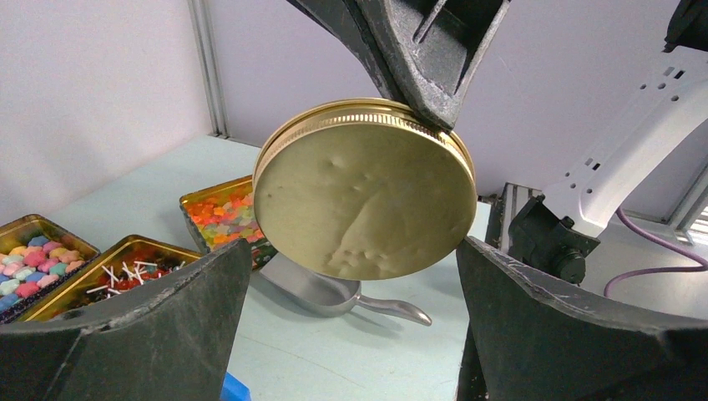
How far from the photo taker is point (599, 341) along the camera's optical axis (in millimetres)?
62

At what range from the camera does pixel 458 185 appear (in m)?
0.12

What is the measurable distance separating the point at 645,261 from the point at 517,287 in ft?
2.12

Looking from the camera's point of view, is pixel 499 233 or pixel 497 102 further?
pixel 497 102

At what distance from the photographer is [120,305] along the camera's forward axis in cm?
7.8

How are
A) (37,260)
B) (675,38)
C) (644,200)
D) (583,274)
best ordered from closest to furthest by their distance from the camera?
1. (675,38)
2. (583,274)
3. (37,260)
4. (644,200)

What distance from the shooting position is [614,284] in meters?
0.53

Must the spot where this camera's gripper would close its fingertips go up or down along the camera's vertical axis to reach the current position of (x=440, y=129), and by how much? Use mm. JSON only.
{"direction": "up", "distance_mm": 41}

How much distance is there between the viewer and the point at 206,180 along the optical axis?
727 mm

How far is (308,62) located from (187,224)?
429mm

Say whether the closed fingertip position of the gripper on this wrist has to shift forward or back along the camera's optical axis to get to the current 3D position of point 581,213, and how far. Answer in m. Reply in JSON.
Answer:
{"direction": "forward", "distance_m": 0.231}

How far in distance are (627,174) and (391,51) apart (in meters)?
0.36

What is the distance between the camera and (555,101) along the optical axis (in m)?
0.64

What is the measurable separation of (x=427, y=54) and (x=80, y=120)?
72.5cm

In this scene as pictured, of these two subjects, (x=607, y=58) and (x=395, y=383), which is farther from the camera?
(x=607, y=58)

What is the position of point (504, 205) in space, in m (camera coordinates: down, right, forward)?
(0.009, 0.289, 0.698)

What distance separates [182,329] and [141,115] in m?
0.79

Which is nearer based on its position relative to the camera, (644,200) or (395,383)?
(395,383)

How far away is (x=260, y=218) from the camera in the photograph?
0.419 feet

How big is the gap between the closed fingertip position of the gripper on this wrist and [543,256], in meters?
0.34

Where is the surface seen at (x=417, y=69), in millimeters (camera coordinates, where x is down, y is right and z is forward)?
(-42, 20, 114)

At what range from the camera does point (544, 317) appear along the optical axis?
0.08m

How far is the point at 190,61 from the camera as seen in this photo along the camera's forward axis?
2.687ft

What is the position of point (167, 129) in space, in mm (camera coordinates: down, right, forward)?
(-162, -429, 808)

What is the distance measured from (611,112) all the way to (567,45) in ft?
0.47

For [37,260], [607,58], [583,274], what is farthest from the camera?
[607,58]

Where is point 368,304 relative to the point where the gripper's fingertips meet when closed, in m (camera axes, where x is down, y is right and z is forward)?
(0.110, 0.017, 0.297)
